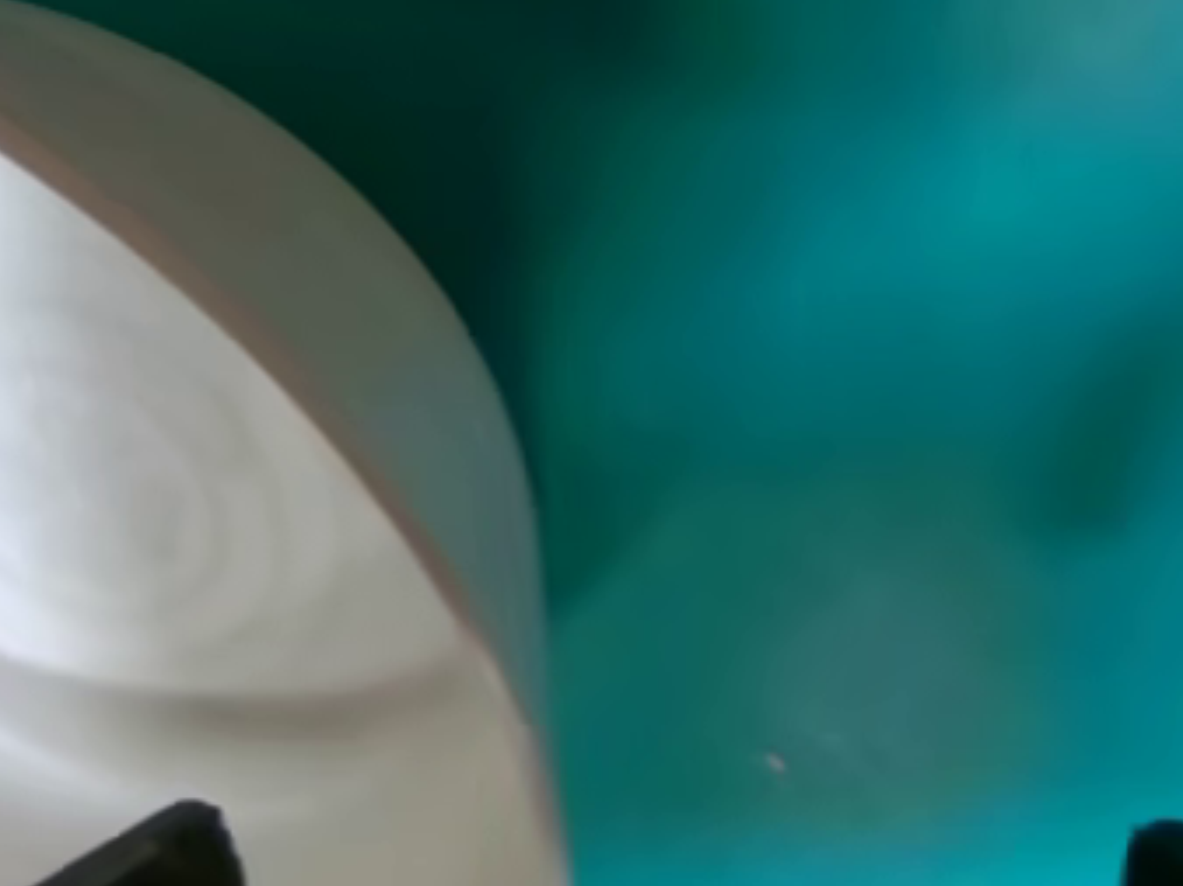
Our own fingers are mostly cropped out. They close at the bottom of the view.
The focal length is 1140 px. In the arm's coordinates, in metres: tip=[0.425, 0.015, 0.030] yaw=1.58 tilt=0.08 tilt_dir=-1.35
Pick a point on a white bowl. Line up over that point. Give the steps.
White bowl: at (43, 499)
Spot straight below the gripper: (699, 634)
Error right in the image ~ -0.064 m
Error up in the image ~ 0.019 m
Image right, in the arm's axes = (cos(yaw), sin(yaw)) = (cos(1.58), sin(1.58)) = (-0.009, 1.000)
Image up, in the arm's axes = (-sin(yaw), cos(yaw)) = (-1.000, -0.009)
Move = error right * image right + error up * image up = -0.064 * (-0.009, 1.000) + 0.019 * (-1.000, -0.009) = (-0.018, -0.064) m
Target = tip + move = (0.425, 0.015) + (-0.018, -0.064) = (0.407, -0.049) m
Distance to move = sqrt((-0.018)**2 + (-0.064)**2) = 0.066 m
Lined up already (within 0.02 m)? 0.066 >= 0.02, so no
